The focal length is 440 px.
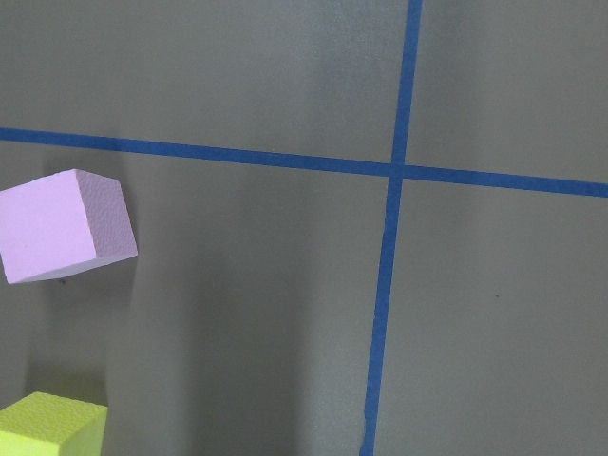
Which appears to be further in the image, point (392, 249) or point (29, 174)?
point (29, 174)

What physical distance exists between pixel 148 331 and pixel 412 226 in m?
0.216

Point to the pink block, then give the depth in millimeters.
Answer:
(62,225), 279 millimeters

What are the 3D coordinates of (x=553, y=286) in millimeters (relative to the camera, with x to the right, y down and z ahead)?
(180, 44, 317)

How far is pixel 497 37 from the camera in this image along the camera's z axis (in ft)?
1.050

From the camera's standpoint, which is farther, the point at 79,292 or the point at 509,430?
the point at 79,292

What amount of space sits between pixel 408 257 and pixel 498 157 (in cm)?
9.8

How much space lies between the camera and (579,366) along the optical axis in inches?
12.41

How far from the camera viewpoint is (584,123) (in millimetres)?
315

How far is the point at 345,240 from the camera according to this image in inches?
12.90

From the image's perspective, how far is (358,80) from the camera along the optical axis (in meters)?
0.328

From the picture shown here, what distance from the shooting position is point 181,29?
1.108 feet

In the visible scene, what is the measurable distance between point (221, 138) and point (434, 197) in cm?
16.6

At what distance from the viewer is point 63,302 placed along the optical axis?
1.126ft

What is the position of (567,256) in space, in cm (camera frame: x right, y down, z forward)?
(19.0, 2.1, 31.6)

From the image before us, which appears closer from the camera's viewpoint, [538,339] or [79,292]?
[538,339]

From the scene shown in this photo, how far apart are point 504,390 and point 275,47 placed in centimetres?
30.7

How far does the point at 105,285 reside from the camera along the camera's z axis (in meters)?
0.341
